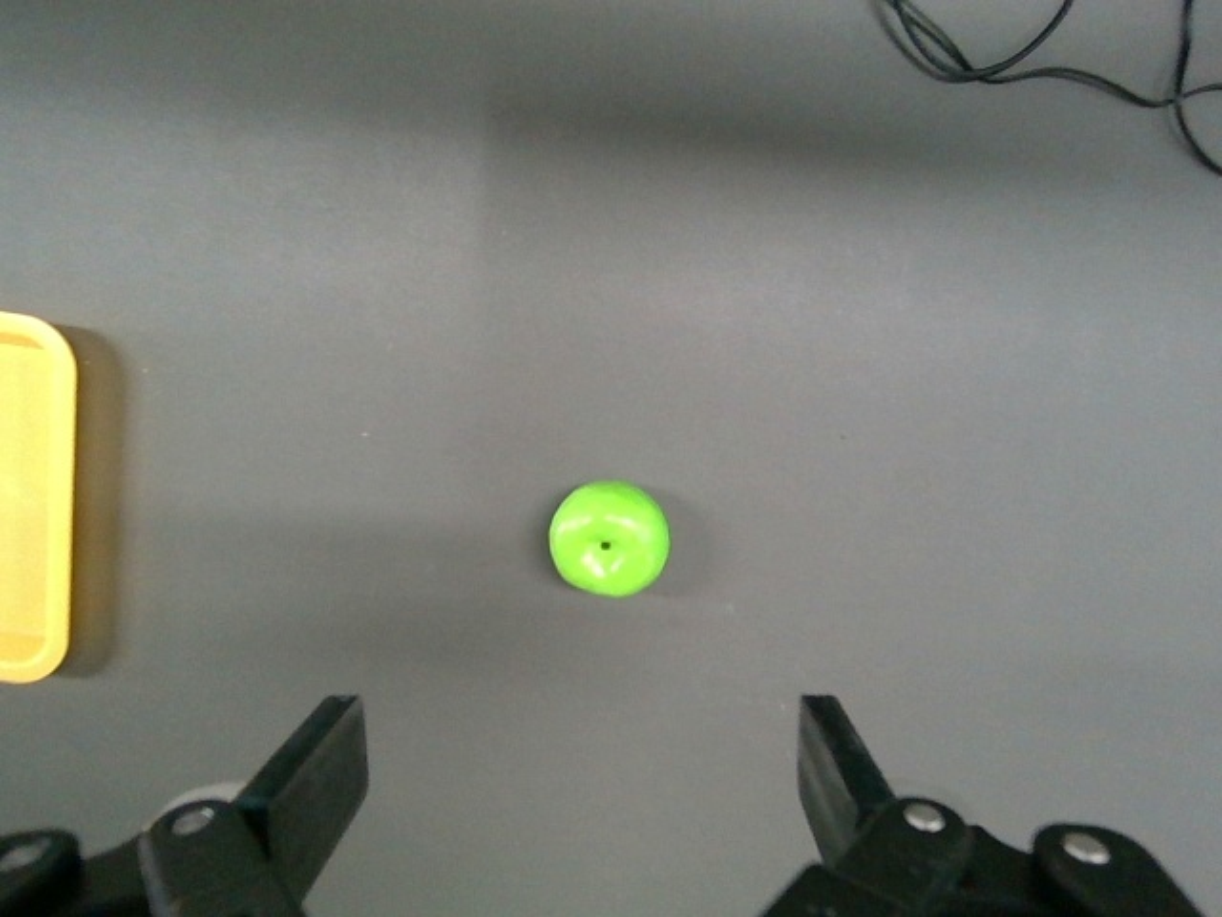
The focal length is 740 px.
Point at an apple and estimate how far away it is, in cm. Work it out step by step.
Location: (608, 535)
Edges: (550, 539), (669, 539)
Size in pixels = 669 - 550 = 119 px
Physical size ≈ 7.8 cm
Depth = focal length × physical size / size in pixels = 740 × 7.8 / 119 = 48.5 cm
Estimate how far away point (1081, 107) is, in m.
0.489
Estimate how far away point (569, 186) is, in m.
0.505
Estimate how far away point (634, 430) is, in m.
0.529
